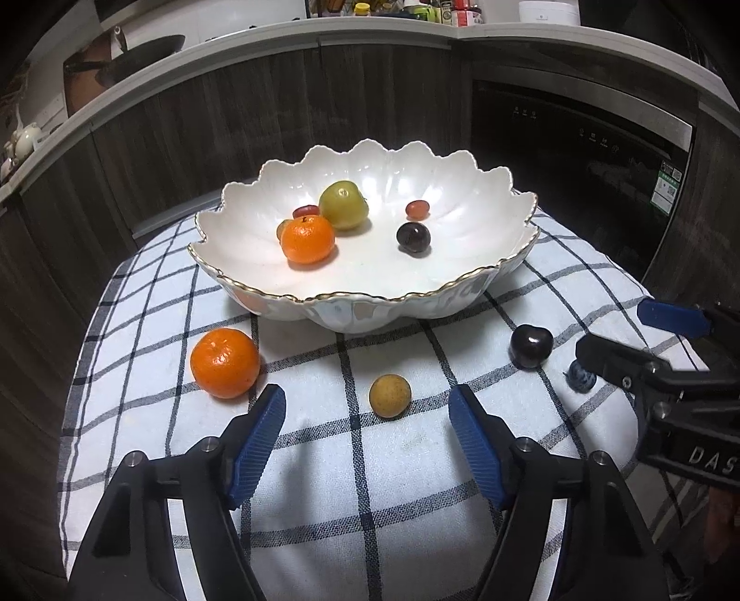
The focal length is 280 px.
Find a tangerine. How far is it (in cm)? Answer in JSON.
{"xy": [307, 239], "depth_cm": 21.7}
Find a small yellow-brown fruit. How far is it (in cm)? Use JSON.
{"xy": [390, 396], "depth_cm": 13.8}
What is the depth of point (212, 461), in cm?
6.6
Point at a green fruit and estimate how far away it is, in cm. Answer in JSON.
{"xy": [343, 204], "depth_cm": 24.2}
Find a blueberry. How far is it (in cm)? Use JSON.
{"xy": [581, 377], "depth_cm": 13.3}
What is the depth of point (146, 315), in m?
0.217
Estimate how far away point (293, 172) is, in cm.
29.4
